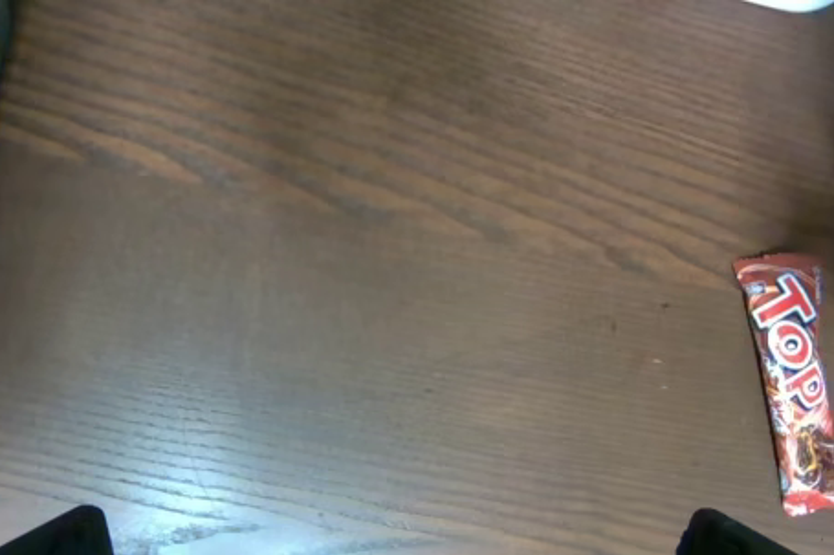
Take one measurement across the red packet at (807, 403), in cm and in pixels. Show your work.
True span ≈ 18.1 cm
Edge pixels: (777, 255), (829, 506)
Span in pixels = √((829 - 777)² + (506 - 255)²) = 256 px
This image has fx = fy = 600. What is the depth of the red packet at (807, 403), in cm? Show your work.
Distance = focal length · true span / span in pixels = 600 · 18.1 / 256 = 42.4 cm
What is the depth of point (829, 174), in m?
0.400
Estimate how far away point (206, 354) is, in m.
0.326
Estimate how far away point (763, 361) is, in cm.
39.0
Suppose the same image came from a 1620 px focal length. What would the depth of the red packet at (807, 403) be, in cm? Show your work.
Distance = focal length · true span / span in pixels = 1620 · 18.1 / 256 = 114.5 cm
